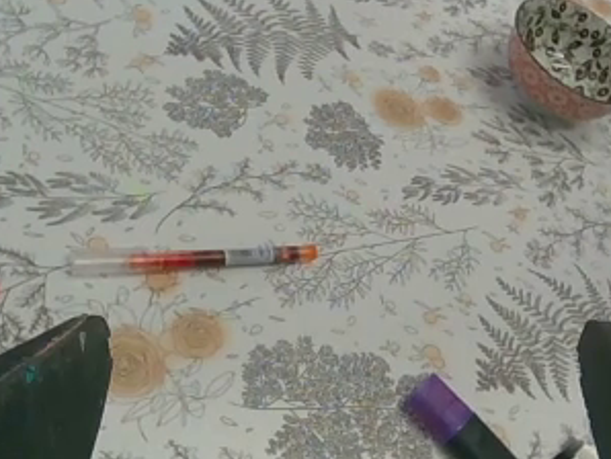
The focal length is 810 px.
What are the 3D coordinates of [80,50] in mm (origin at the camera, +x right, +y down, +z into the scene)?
(-143, -114, 523)

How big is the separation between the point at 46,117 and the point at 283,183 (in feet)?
0.484

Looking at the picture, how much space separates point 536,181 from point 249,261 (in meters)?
0.251

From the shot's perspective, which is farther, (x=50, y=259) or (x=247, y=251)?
(x=247, y=251)

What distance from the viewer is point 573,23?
663mm

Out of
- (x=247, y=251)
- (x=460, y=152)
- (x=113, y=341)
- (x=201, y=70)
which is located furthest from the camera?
(x=460, y=152)

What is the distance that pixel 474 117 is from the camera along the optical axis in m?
0.618

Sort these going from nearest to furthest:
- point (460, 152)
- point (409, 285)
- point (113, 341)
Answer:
point (113, 341)
point (409, 285)
point (460, 152)

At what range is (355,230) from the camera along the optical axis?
513 millimetres

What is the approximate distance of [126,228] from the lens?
18.02 inches

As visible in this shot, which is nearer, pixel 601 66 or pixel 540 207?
pixel 540 207

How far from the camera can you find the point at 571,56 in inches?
26.45

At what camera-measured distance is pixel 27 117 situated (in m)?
0.479

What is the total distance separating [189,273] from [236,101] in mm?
144

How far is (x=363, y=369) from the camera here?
0.456 meters

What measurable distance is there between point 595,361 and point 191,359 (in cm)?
30.8

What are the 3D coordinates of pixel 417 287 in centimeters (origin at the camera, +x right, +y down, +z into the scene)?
(7.0, 3.7, 50.2)

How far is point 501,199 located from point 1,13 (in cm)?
35.7

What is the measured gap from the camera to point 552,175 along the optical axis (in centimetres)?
61.1

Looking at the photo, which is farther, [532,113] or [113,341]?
[532,113]

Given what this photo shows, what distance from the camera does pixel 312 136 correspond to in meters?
0.549

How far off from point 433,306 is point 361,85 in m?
0.187

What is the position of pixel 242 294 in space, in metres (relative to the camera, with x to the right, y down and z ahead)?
(-0.035, 0.037, 0.458)
